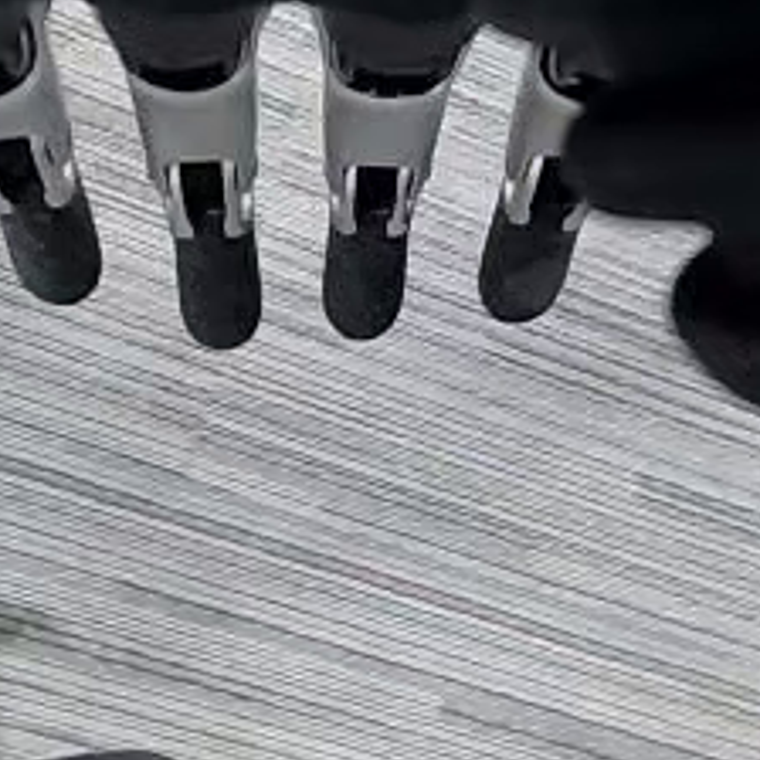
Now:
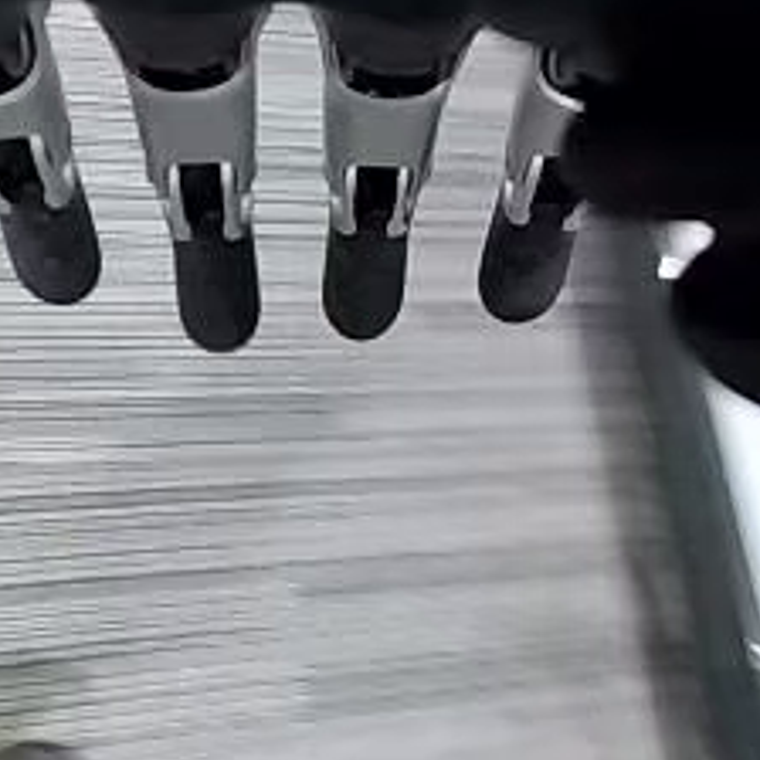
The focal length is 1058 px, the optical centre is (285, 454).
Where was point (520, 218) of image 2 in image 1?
on the gripper
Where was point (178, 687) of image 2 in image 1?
[303, 757]
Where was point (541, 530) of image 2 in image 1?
[692, 737]
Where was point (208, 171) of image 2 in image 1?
on the gripper
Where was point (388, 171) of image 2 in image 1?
on the gripper
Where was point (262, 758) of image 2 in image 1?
out of view
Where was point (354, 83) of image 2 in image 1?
on the gripper
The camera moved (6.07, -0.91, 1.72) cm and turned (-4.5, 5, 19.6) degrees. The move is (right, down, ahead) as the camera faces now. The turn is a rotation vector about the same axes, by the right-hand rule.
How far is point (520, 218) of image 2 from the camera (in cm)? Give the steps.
Match in image 1: it moves with the camera, so can't triangulate
Depth by eye: about 16.4 cm
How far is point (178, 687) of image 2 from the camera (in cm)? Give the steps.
Match in image 1: (303, 757)
Lens distortion: small
With the camera's turn undone = (303, 757) rotated by (4.5, -5, -19.6) degrees = (298, 662)
Disparity in x = 298 - 178 = 120 px
Pixels from centre = 298 - 285 = 13 px
Depth = (focal length * move right - pixels from centre * move ahead) / disparity = (1058 * 6.07 - 13 * 1.72) / 120 = (6422.06 - 22.36) / 120 = 6399.7 / 120 = 53.3 cm
